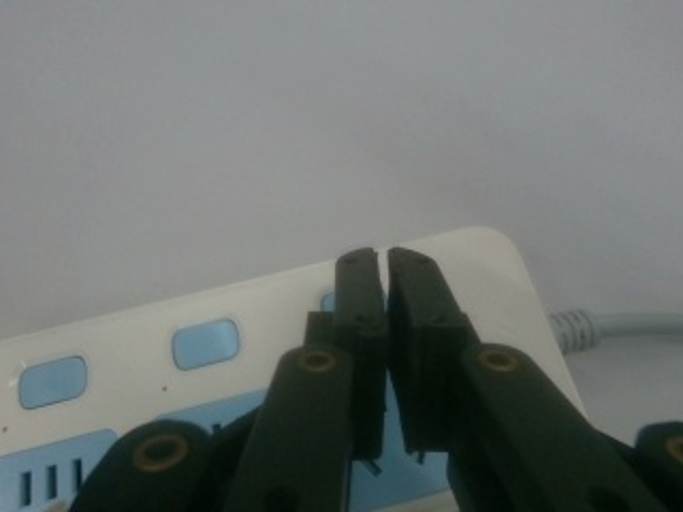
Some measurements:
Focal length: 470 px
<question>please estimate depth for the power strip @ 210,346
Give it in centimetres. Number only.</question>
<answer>12.7</answer>
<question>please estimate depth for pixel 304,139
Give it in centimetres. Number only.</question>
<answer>18.8</answer>
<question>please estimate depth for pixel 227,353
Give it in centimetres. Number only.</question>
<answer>12.6</answer>
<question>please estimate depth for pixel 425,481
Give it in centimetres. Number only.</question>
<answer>11.3</answer>
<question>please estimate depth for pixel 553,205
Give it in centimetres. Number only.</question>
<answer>17.4</answer>
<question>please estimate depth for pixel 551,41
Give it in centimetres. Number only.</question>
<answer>20.3</answer>
